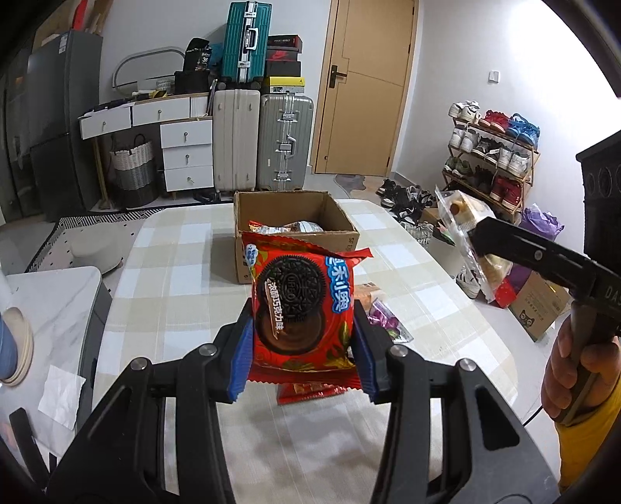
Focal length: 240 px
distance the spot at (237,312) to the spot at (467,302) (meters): 0.58
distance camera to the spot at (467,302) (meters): 0.52
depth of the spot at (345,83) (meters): 2.27
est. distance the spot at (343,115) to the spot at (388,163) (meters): 1.01
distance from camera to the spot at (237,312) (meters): 0.44
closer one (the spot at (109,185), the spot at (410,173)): spot at (109,185)
